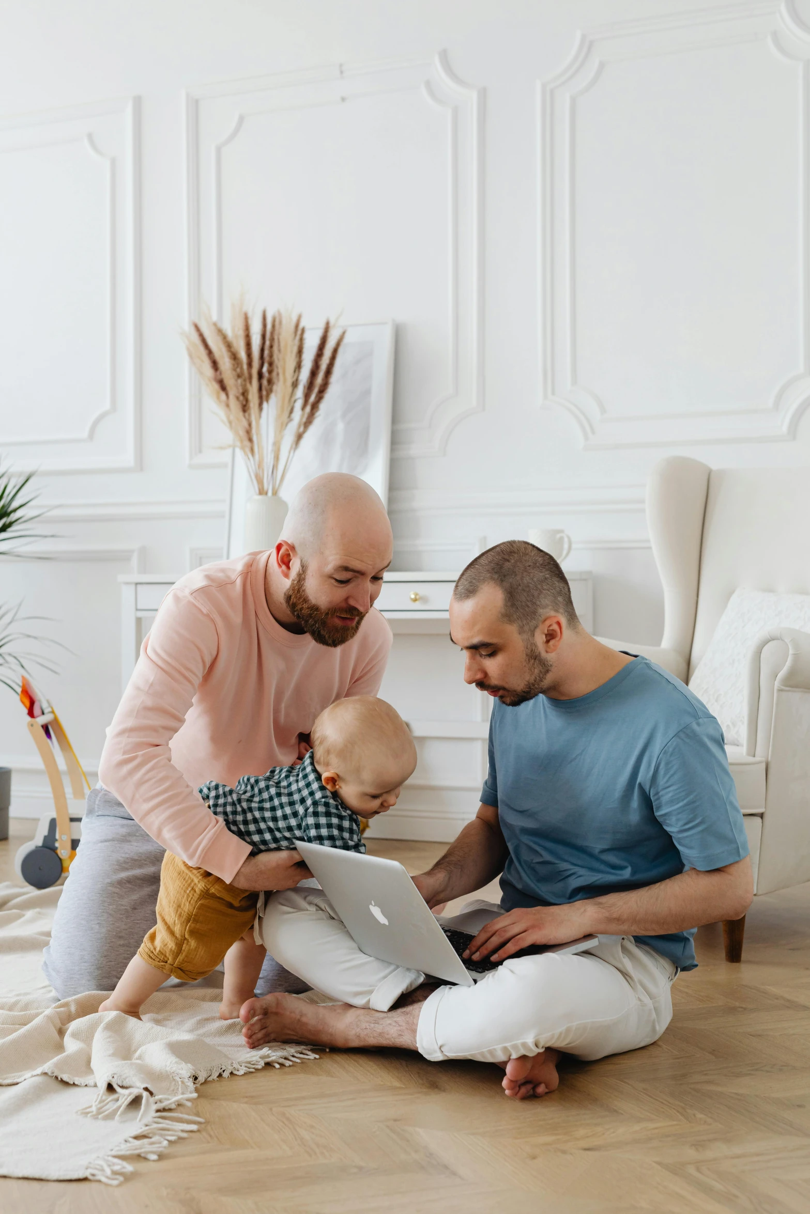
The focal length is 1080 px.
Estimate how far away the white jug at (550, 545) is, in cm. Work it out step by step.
Edges: (529, 529), (567, 555)
Actual span: about 14.2 cm
Span in the image = sqrt((567 - 529)^2 + (555 - 529)^2) = 46 px
Depth = focal length * actual span / span in the image = 1080 * 14.2 / 46 = 333.4 cm
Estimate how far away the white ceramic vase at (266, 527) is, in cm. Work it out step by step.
Edges: (266, 495), (266, 549)
Actual span: about 17.7 cm
Span in the image = 549 - 495 = 54 px
Depth = focal length * actual span / span in the image = 1080 * 17.7 / 54 = 354.0 cm
